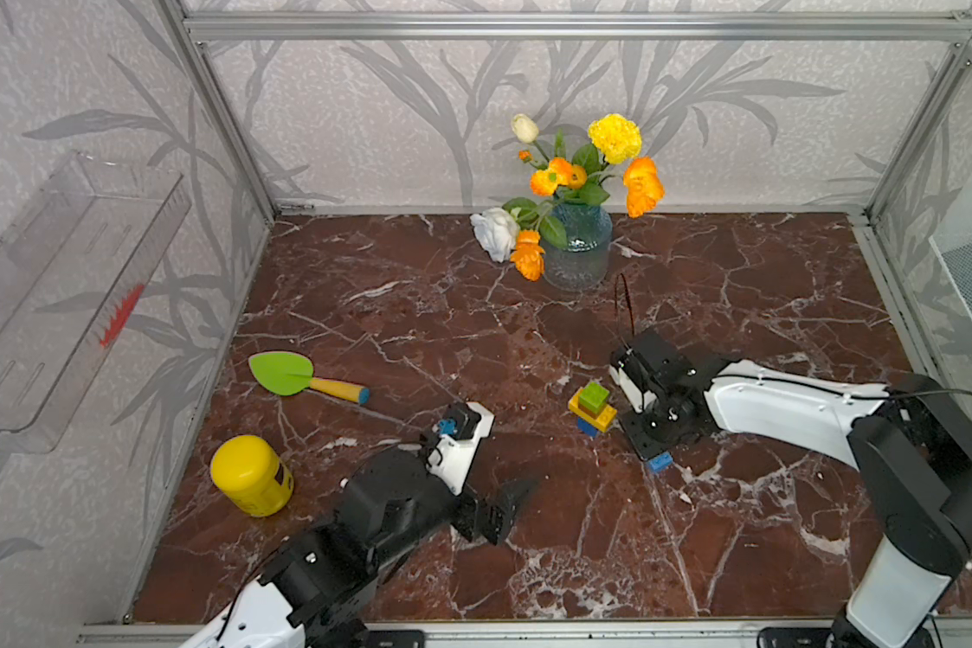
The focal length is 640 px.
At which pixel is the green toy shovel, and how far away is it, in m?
(281, 373), 1.004 m
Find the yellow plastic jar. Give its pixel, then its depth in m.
(247, 469), 0.799 m
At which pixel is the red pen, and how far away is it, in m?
(119, 318), 0.683 m
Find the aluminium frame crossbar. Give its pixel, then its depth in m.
(193, 29), 0.950 m
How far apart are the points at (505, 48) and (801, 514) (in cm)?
81.4
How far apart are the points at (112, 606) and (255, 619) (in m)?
0.46
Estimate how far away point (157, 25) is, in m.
0.93
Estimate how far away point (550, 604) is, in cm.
79.9
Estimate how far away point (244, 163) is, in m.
1.14
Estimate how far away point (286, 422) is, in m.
0.95
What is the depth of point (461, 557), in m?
0.83
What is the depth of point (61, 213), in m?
0.75
